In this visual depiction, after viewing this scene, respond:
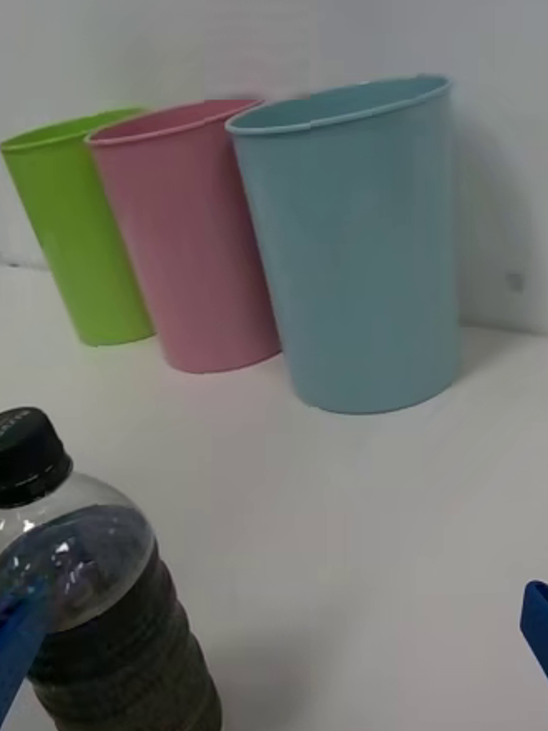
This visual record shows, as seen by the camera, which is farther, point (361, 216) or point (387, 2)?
point (387, 2)

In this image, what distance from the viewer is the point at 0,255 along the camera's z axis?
113.4 centimetres

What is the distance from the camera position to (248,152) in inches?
18.04

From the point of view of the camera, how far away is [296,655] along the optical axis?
0.330 m

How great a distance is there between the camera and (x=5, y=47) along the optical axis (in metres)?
0.850

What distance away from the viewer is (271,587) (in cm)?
37.5

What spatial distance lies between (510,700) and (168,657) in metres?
0.159

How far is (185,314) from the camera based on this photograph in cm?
61.3

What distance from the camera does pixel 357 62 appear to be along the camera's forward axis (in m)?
0.571

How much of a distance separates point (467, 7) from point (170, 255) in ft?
0.981

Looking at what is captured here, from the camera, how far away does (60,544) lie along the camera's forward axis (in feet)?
0.732

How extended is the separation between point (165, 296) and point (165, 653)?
40.6 cm

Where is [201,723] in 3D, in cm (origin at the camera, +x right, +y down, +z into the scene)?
(-3.2, 15.8, 27.5)

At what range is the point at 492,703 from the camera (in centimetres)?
28.6

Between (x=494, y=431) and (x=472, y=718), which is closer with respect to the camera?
(x=472, y=718)

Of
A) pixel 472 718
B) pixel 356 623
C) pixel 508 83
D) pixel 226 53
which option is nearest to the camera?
pixel 472 718

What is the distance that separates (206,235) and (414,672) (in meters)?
0.390

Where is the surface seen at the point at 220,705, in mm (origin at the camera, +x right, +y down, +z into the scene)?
(-26, 164, 301)

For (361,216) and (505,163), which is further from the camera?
(505,163)

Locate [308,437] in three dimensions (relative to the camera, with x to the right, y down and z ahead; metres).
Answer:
(0.026, 0.057, 0.507)

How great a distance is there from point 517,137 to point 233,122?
0.220 meters

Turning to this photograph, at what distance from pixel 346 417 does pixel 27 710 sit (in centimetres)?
30.4

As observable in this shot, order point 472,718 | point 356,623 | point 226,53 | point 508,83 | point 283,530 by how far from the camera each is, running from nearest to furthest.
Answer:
point 472,718
point 356,623
point 283,530
point 508,83
point 226,53
